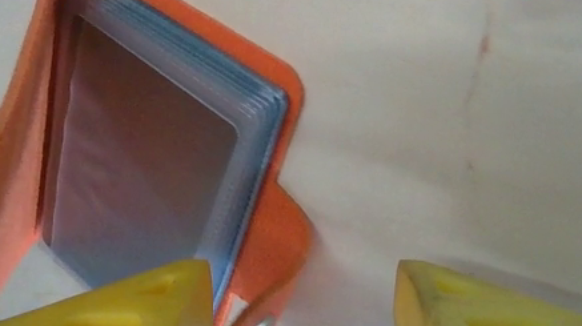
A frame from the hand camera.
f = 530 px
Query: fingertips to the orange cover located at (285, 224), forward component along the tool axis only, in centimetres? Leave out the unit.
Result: 3.1
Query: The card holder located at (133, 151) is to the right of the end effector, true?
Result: no
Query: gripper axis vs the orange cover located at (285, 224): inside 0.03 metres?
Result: yes
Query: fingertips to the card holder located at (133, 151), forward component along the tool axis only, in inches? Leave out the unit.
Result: 2.0
